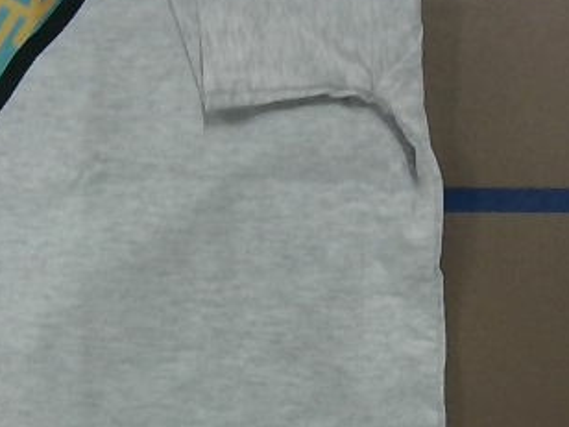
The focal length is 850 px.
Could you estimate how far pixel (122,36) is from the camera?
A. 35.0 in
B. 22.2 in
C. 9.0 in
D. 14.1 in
D. 14.1 in
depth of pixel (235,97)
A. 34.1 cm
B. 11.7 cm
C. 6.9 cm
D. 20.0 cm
A. 34.1 cm
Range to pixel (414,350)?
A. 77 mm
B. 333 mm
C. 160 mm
B. 333 mm
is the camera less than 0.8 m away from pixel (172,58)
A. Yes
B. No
A. Yes
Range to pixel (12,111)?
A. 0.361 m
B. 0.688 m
A. 0.361 m
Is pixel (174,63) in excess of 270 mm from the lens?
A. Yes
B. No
A. Yes
